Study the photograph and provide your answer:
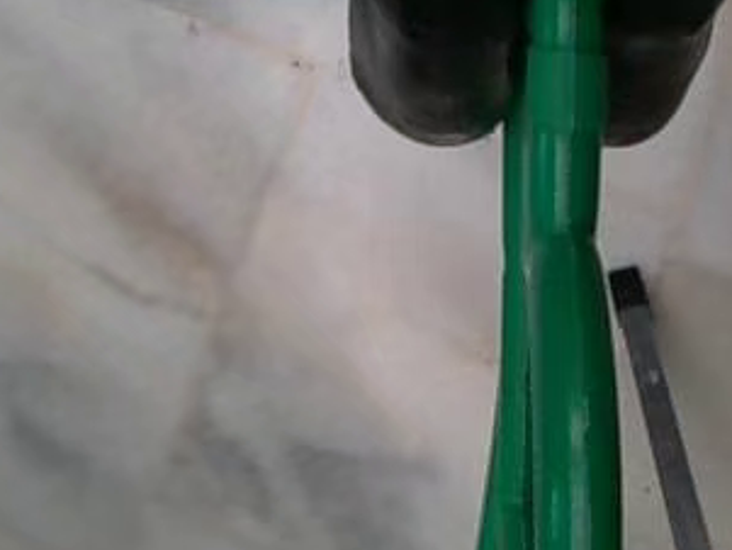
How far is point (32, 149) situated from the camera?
72.6 cm

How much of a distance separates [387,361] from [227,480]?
0.517ft

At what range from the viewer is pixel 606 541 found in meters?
0.062

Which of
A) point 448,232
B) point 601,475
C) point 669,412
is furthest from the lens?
point 448,232

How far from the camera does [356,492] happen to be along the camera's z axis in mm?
732

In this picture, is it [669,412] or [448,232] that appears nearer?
[669,412]

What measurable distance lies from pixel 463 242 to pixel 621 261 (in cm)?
10.9

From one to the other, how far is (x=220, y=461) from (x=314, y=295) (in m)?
0.150

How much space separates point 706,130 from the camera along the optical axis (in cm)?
60.1

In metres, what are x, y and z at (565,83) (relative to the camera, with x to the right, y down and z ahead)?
(0.013, -0.013, 0.064)

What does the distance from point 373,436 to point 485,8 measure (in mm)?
663

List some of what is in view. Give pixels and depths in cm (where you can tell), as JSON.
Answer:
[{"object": "green hanger", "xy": [560, 441]}, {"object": "marble floor", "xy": [54, 322], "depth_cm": 75.7}, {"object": "thin dark bar", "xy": [679, 509], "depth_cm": 52.0}]

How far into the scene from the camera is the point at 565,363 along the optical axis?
6.2 cm

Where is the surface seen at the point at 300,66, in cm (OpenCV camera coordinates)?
(-4.4, -14.2, 66.2)

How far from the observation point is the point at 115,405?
2.501 feet

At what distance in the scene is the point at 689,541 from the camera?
508 millimetres

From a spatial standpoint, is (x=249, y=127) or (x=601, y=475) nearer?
(x=601, y=475)

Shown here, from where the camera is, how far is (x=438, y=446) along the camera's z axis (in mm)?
706
